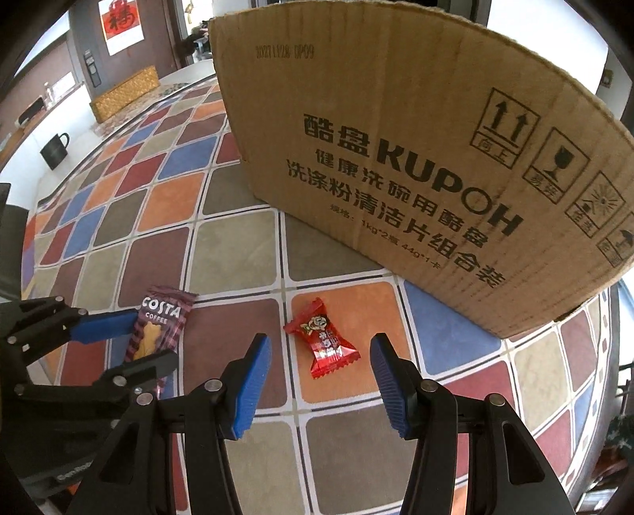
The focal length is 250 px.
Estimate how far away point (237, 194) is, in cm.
20.0
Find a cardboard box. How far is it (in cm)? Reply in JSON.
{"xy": [415, 134], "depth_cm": 7.3}
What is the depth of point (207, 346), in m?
0.138
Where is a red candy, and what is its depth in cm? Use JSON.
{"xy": [333, 353], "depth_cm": 12.5}
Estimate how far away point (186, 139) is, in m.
0.261
